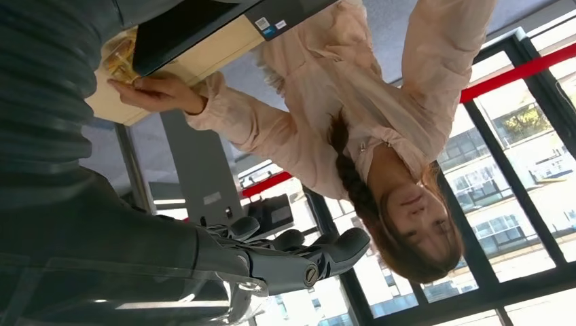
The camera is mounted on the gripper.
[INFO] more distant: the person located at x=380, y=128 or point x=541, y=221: point x=541, y=221
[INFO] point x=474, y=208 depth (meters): 2.9
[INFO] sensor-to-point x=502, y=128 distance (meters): 2.9
